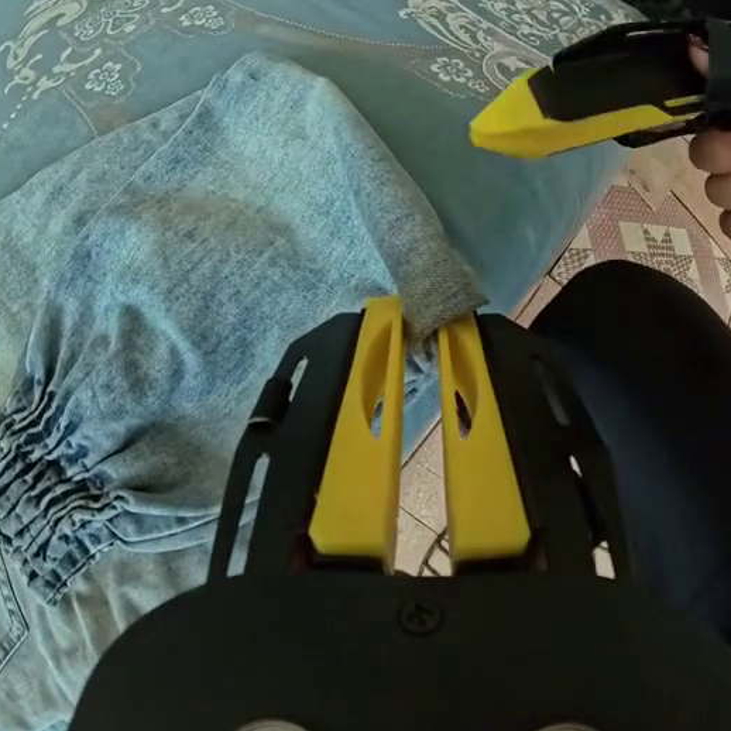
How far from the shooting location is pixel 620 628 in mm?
43

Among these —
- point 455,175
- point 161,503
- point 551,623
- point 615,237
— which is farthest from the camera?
point 615,237

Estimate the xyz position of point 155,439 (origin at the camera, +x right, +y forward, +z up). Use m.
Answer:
(-0.125, 0.220, -0.045)

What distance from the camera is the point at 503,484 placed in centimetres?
7.2

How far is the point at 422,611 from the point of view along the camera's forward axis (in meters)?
0.053

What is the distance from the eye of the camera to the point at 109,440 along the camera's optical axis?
0.692 ft

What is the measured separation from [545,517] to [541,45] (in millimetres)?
491

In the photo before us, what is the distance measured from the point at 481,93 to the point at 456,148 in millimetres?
82

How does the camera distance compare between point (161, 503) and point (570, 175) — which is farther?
point (570, 175)

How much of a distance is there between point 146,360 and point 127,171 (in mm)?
145

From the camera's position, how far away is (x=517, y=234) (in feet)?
0.918

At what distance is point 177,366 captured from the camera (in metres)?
0.222

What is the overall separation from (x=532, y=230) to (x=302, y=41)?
0.284 meters

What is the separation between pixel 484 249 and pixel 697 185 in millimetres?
1502

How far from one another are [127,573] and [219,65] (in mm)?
405

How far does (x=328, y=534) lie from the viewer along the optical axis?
0.069 meters

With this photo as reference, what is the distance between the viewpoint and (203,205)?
0.240 meters

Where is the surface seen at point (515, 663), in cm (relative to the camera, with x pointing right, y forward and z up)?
(1.9, 4.4, -4.2)

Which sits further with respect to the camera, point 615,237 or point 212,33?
point 615,237

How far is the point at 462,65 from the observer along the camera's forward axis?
1.008ft

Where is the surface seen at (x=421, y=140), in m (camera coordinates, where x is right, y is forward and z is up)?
(0.041, 0.286, 0.182)

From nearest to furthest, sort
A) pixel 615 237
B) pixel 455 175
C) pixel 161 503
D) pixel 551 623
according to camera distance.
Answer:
pixel 551 623 < pixel 161 503 < pixel 455 175 < pixel 615 237

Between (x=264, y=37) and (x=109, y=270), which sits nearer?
(x=109, y=270)
